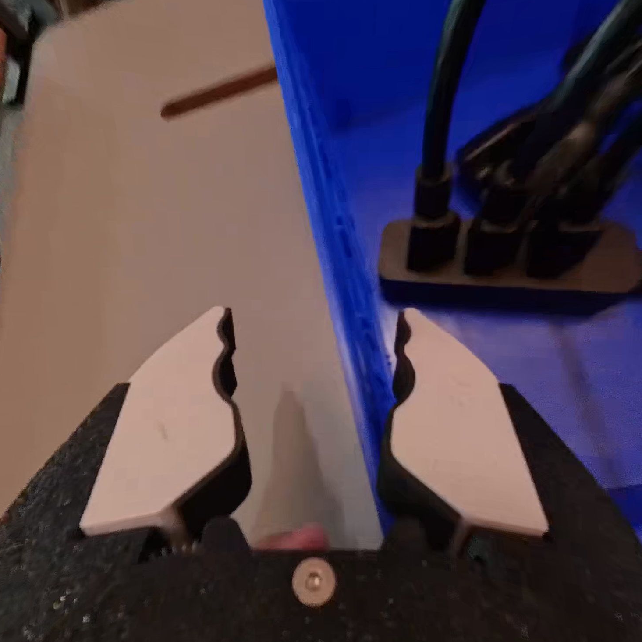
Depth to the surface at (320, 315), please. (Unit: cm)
About 22.2 centimeters.
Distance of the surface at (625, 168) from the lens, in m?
The camera is 0.122 meters from the surface at (625, 168).
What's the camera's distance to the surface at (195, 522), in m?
About 0.064 meters.
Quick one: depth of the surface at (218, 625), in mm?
Roughly 43 millimeters.
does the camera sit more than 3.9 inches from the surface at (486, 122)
yep
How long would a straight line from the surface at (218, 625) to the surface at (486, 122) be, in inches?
10.9 inches
